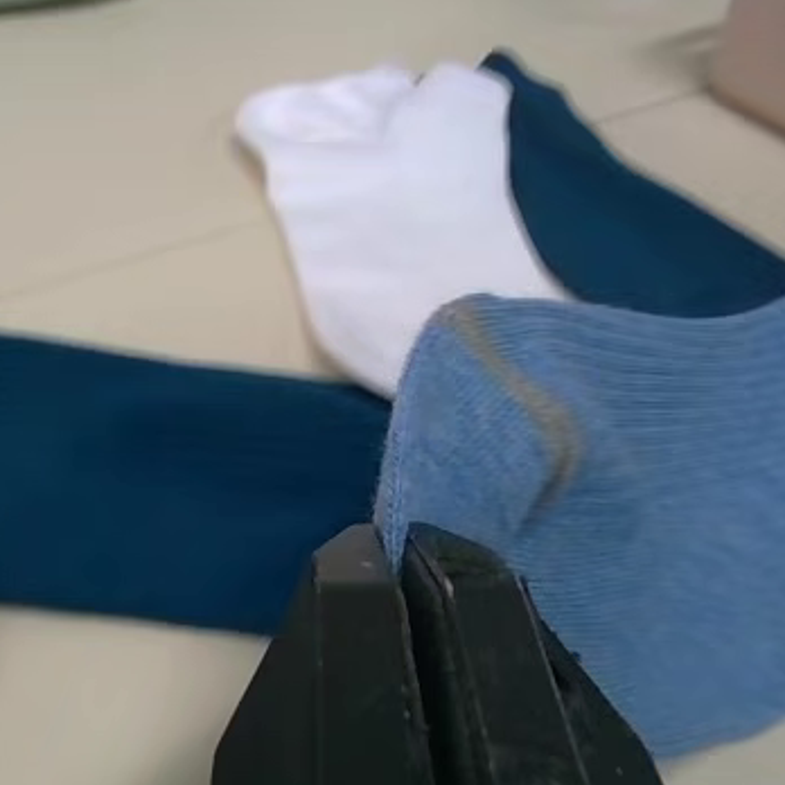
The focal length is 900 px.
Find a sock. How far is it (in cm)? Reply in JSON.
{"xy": [750, 510], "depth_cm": 16.9}
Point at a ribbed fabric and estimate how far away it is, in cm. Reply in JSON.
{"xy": [109, 483], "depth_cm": 18.9}
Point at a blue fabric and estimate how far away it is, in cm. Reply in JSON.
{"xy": [623, 242], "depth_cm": 28.9}
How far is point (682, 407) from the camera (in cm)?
15.9
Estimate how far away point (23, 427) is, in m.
0.20
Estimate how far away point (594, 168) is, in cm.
32.3
